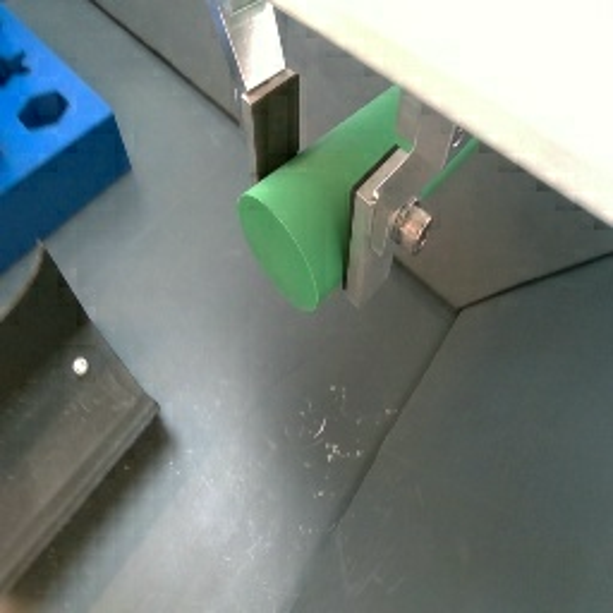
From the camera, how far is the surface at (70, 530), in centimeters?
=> 24.1cm.
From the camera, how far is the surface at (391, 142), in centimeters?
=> 13.9cm.
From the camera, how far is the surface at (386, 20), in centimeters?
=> 7.2cm.
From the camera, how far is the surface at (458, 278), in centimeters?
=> 30.7cm.
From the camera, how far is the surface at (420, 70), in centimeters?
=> 7.1cm.
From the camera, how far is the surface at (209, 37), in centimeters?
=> 40.9cm.
